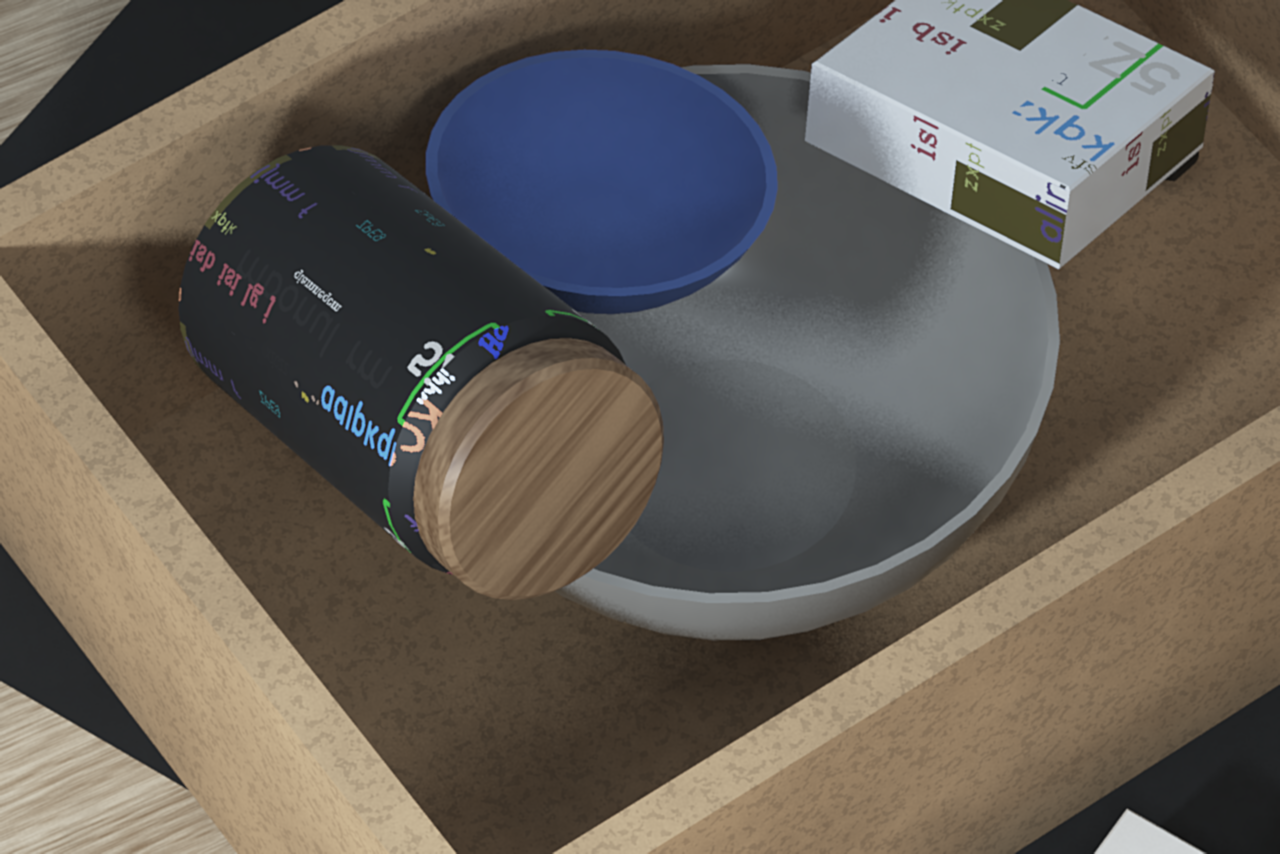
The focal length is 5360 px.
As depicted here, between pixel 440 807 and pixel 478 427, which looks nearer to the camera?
pixel 478 427

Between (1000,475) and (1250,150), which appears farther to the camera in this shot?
(1250,150)

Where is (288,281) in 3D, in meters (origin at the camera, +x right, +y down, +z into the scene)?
(-0.089, -0.037, 1.351)

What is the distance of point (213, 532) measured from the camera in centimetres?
147.6

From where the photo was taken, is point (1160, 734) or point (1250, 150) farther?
point (1250, 150)

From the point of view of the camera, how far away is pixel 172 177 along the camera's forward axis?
55.78 inches

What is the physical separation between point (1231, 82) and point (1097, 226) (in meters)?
0.138

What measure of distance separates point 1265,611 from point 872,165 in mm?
160

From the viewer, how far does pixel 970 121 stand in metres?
1.418

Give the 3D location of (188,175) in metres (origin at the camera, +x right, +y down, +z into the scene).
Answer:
(-0.120, -0.067, 1.421)

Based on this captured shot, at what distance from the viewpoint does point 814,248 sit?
150.0 centimetres

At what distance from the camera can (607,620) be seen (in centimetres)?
145.9

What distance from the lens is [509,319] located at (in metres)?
1.316

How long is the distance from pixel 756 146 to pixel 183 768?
0.226 m

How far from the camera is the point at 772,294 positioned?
4.936 feet

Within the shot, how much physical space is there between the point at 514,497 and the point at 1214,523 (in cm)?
17.8

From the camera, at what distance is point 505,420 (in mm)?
1300
